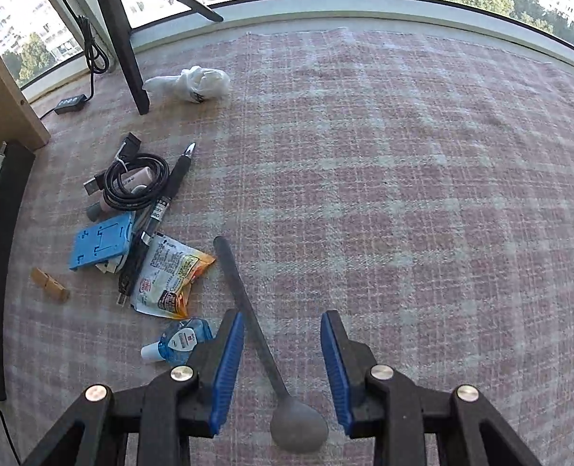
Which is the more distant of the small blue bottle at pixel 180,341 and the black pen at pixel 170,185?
the black pen
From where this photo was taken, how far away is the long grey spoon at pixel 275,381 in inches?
roughly 6.9 inches
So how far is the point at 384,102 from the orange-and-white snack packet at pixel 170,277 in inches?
roughly 9.4 inches
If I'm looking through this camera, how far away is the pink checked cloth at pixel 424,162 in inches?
roughly 8.7 inches
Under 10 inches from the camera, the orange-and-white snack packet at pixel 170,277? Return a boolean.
true
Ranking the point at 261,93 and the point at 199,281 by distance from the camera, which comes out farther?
the point at 261,93
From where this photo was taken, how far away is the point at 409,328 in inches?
roughly 7.1 inches
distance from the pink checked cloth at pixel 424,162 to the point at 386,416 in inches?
roughly 8.4 inches
